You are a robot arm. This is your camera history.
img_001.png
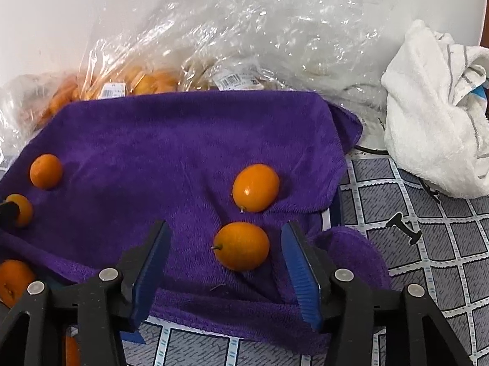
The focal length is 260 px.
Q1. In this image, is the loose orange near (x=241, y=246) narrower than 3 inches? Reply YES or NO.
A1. YES

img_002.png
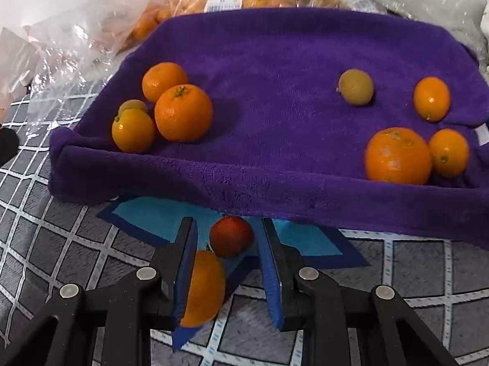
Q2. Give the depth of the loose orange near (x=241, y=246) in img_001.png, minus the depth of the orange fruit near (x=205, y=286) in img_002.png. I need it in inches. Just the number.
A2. 1.2

